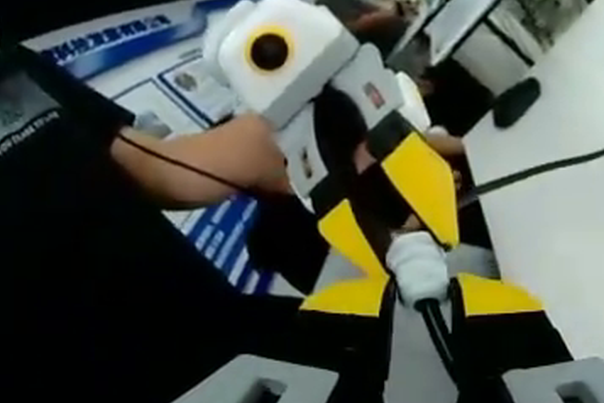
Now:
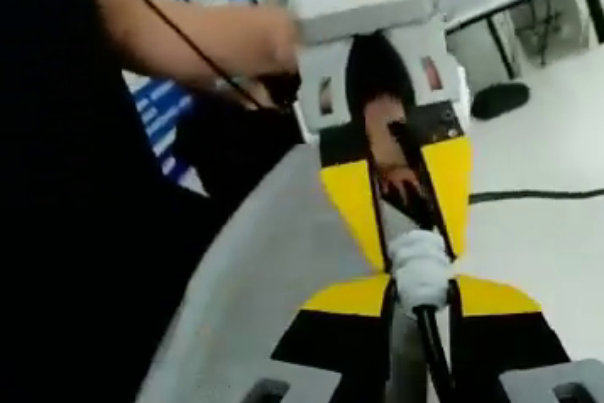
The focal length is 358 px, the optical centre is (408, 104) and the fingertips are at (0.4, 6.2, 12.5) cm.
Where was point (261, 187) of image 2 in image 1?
[323, 271]
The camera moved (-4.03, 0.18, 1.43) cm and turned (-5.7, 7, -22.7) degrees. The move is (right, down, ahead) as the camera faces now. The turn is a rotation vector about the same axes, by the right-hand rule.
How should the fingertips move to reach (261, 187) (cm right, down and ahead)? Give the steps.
Same point in image 1: (323, 271)
Lens distortion: too large to triangulate
Depth ≈ 31.1 cm
Right of the camera ≈ -13.8 cm
Down from the camera ≈ 7.7 cm
Offset = (right, down, depth) - fingertips = (-13.8, 7.7, 31.1) - (0.4, 6.2, 12.5) = (-14.2, 1.5, 18.6) cm
If I closed now, would that point be between the fingertips? no
